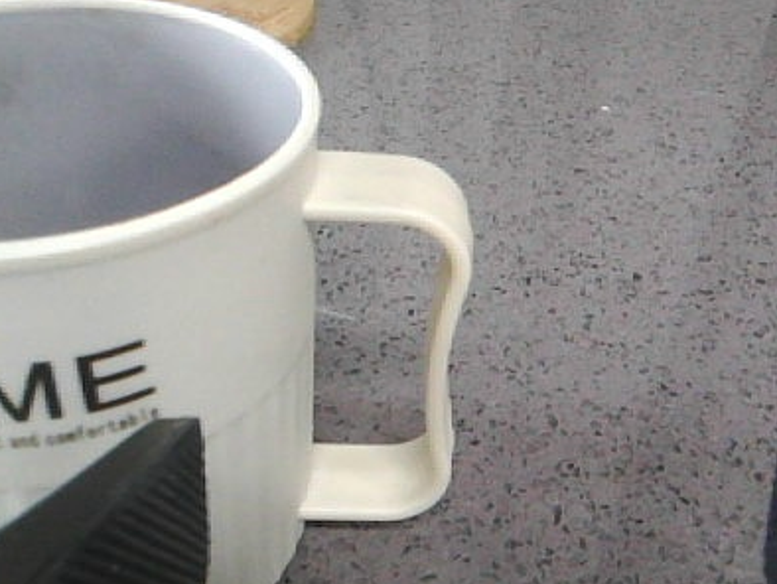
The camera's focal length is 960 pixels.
Input: Which side of the frame, right or left, would you cut away to lose the cream handle seen at (407, 340) while keeping the cup seen at (64, 259)?
A. left
B. right
Output: B. right
Input: Suppose a sound pulse were emitted from the camera. Which would it hit sooner, the cream handle seen at (407, 340) or the cup seen at (64, 259)?
A. the cream handle
B. the cup
Output: B. the cup
Input: Rotate the picture 270 degrees clockwise. Does the cup seen at (64, 259) end up below or above the cream handle seen at (407, 340)?
A. below
B. above
Output: A. below
Input: In a depth map where nearer surfaces are rendered brighter, which of the cup seen at (64, 259) or the cream handle seen at (407, 340) would appear darker?
A. the cup
B. the cream handle
Output: B. the cream handle
